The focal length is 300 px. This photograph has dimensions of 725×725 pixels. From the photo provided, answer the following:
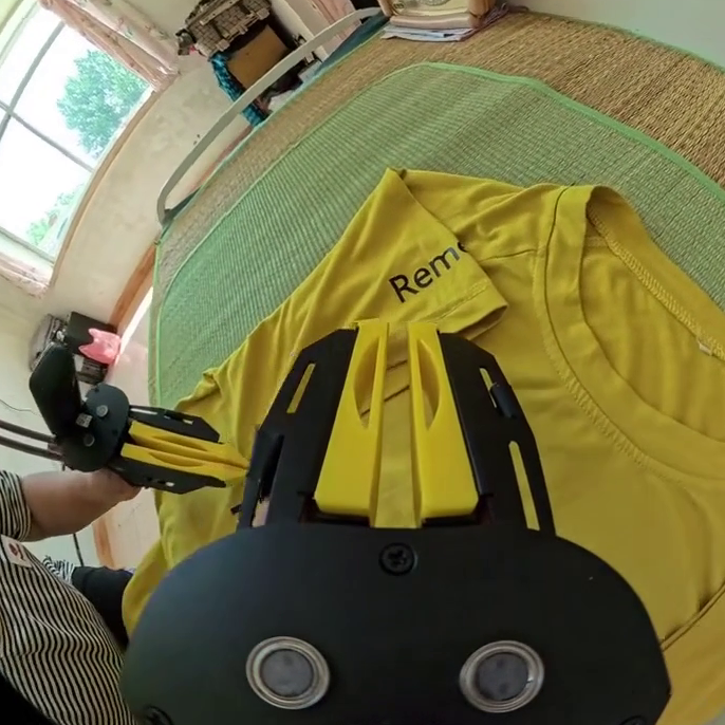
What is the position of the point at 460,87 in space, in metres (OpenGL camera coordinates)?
(0.112, 0.341, -0.254)

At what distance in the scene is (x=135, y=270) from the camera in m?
2.44

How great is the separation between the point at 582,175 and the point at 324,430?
0.833ft

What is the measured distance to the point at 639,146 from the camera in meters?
0.13

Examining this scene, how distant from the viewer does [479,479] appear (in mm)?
64

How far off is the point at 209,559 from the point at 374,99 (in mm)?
510

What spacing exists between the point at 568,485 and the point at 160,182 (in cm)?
300.2

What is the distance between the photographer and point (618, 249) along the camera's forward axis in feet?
0.44

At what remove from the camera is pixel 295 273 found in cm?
29.4

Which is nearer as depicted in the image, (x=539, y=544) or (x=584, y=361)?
(x=539, y=544)

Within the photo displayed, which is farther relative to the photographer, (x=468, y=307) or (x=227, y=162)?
(x=227, y=162)

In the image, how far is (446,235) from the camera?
0.20 m

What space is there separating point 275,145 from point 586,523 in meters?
0.66

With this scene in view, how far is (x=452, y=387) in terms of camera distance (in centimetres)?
8.6

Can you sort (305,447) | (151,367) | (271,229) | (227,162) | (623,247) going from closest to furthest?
(305,447) < (623,247) < (271,229) < (151,367) < (227,162)

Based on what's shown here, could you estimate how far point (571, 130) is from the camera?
171 mm

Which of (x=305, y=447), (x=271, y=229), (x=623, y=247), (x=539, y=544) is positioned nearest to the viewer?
(x=539, y=544)

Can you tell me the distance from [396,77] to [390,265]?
381 mm

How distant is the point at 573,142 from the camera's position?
16.9 centimetres

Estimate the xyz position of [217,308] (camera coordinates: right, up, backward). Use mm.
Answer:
(-194, 67, -367)

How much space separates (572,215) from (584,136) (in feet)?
0.39

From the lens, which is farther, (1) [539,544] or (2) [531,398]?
(2) [531,398]

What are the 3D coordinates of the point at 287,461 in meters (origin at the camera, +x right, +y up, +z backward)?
(-0.019, -0.024, -0.071)
